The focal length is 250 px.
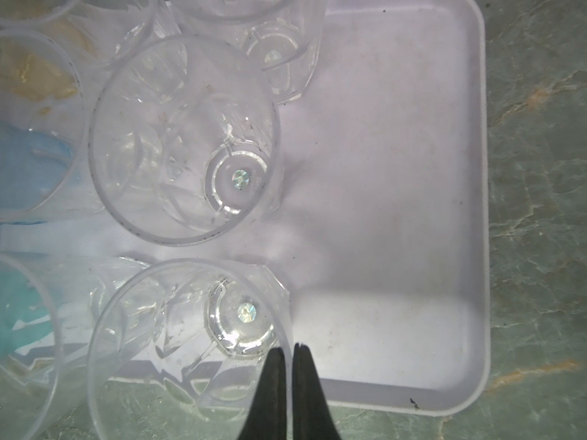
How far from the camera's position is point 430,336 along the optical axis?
170mm

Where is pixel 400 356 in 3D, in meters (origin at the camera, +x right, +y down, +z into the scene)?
(0.073, 0.087, 0.171)

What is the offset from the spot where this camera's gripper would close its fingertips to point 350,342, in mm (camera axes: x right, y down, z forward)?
(44, 31, 80)

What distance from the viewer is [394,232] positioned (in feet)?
0.58

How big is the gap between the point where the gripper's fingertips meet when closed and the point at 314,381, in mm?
23

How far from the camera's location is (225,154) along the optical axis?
0.19 metres

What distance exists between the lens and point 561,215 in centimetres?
17.1

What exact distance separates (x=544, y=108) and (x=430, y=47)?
0.09 metres

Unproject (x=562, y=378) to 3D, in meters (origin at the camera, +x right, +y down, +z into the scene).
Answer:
(0.174, 0.096, 0.165)

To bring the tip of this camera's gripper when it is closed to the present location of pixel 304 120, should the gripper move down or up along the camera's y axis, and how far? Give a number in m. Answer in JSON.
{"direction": "up", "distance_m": 0.121}

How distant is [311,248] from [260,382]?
0.11 metres

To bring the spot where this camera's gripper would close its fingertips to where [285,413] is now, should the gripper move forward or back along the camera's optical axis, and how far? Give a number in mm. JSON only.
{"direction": "back", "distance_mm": 24}

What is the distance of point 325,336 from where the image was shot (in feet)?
0.58

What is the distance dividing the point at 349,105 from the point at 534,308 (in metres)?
0.18

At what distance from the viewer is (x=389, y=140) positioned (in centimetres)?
18.0

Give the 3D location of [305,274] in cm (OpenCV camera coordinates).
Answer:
(0.8, 3.7, 18.0)

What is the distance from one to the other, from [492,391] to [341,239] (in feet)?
0.44

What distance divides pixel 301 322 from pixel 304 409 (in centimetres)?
11.7

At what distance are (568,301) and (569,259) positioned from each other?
1.02 inches

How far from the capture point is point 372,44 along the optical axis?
185 mm

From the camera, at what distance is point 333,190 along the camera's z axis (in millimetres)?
182

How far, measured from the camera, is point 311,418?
61 mm
